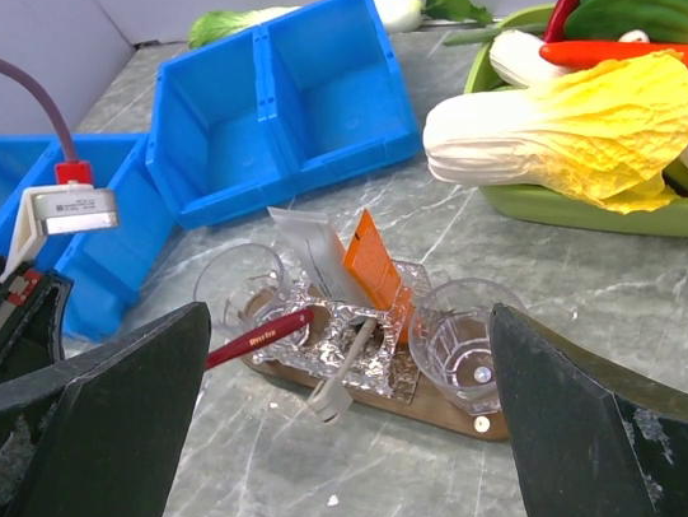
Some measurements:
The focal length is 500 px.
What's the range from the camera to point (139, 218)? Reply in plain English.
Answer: 60.8 cm, roughly.
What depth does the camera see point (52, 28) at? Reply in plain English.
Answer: 88.3 cm or so.
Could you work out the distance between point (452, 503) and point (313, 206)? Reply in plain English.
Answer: Roughly 35.7 cm.
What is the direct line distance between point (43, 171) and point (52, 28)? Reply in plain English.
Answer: roughly 40.3 cm
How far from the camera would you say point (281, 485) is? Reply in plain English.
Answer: Somewhere near 44.1 cm.
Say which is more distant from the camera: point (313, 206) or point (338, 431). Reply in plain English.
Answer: Point (313, 206) sits farther back.
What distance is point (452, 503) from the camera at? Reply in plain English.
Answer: 39.0 cm or so.
